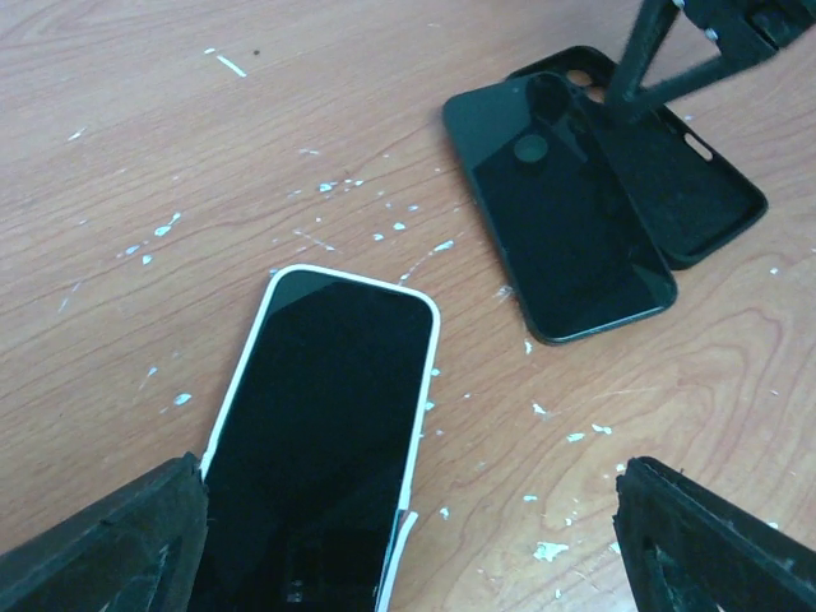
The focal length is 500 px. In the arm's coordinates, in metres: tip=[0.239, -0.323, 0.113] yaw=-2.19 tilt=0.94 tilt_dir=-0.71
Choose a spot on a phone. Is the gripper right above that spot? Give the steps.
Phone: at (310, 458)
Going straight down, the gripper lands at: (379, 532)
Error right in the image ≈ -0.027 m
Error up in the image ≈ 0.025 m
Image right, in the arm's axes = (cos(yaw), sin(yaw)) = (cos(-2.19), sin(-2.19)) = (-0.580, -0.814)
Image up, in the arm's axes = (-sin(yaw), cos(yaw)) = (0.814, -0.580)
Move = error right × image right + error up × image up = -0.027 × (-0.580, -0.814) + 0.025 × (0.814, -0.580) = (0.036, 0.007) m
Goal = tip + move = (0.239, -0.323) + (0.036, 0.007) = (0.275, -0.316) m
Length of the move = √(0.036² + 0.007²) = 0.037 m
Lined up (within 0.02 m)? 0.037 ≥ 0.02, so no
